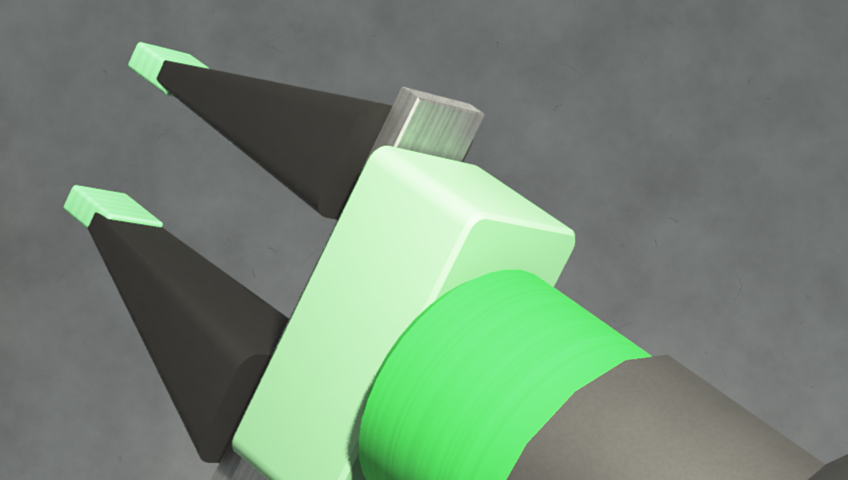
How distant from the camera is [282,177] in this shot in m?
0.49

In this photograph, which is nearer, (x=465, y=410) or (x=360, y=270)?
(x=465, y=410)

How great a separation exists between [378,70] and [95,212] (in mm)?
1165

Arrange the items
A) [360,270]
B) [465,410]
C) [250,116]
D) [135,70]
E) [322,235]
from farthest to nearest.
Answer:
[322,235] → [135,70] → [250,116] → [360,270] → [465,410]

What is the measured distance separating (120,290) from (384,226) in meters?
0.09

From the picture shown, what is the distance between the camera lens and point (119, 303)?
1642 millimetres

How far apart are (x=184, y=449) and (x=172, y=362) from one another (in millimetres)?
1117

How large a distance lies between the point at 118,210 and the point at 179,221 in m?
1.12

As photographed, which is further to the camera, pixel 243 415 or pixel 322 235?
pixel 322 235

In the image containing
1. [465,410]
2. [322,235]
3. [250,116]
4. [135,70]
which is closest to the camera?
[465,410]

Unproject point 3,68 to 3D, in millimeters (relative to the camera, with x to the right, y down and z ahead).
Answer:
(-316, -129, 1696)

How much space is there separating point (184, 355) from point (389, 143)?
69mm

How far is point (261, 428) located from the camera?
0.48 metres

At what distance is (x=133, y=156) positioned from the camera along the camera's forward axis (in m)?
1.68

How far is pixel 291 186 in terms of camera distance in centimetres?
48.8

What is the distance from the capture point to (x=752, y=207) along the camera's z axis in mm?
1663

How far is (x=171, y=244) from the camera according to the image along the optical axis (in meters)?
0.54

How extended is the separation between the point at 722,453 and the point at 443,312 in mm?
67

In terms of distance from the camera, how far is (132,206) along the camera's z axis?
54.9 cm

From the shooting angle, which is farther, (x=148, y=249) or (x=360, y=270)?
(x=148, y=249)

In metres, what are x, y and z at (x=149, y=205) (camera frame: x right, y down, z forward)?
(-0.203, -0.025, 1.664)

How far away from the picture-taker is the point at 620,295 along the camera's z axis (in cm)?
164.3

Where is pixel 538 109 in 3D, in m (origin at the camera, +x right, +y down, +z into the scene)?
(0.086, -0.098, 1.686)
